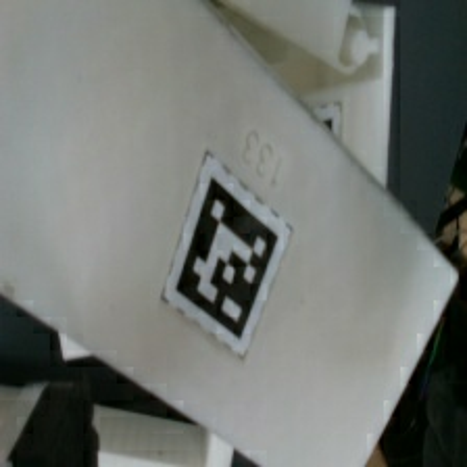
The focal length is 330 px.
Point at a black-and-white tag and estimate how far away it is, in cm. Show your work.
Pixel: (230, 253)
Edge pixels: (183, 239), (275, 272)
Apparent size = sqrt((275 - 183)^2 + (272 - 239)^2) = 98 px
Physical size: about 2.5 cm
Distance = focal length * physical size / apparent size = 330 * 2.5 / 98 = 8.4 cm
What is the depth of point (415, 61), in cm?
24.9
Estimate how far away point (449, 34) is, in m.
0.247
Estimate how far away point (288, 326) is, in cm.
9.2
